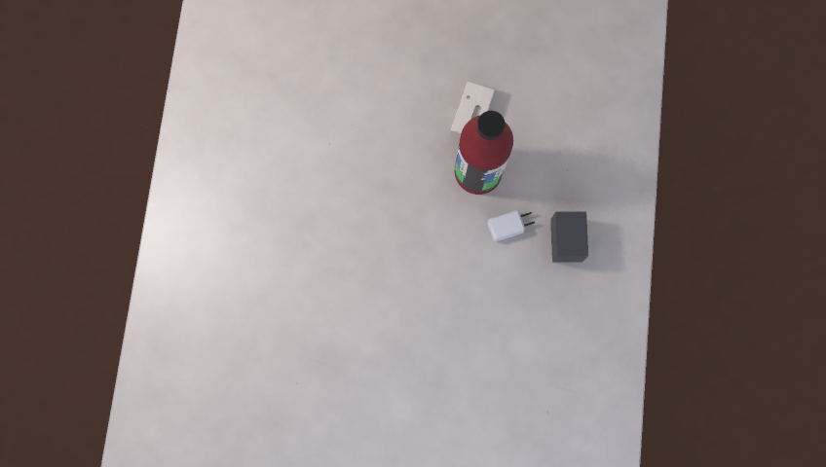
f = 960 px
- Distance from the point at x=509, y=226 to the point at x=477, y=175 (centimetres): 9.5
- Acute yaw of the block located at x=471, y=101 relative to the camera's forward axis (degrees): 17
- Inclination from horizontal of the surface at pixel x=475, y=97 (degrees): 0
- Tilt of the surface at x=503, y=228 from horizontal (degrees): 0
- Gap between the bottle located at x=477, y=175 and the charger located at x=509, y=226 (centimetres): 3.5
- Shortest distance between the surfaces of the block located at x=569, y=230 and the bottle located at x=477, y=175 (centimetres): 8.0
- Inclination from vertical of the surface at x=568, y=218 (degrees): 90
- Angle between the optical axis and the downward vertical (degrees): 12
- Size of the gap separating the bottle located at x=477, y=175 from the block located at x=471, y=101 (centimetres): 0.5
